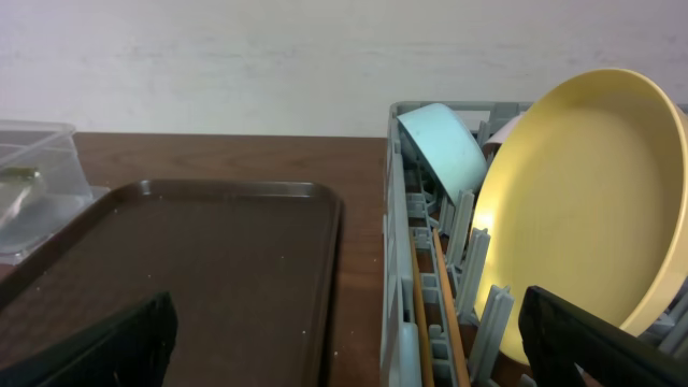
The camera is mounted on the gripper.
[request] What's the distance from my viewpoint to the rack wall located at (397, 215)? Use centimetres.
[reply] 24.6 cm
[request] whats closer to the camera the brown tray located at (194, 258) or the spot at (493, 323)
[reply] the spot at (493, 323)
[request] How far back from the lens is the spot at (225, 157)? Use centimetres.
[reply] 54.9 cm
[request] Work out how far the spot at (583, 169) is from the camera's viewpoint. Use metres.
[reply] 0.227 m
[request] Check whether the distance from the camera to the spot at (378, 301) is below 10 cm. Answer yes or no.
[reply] no
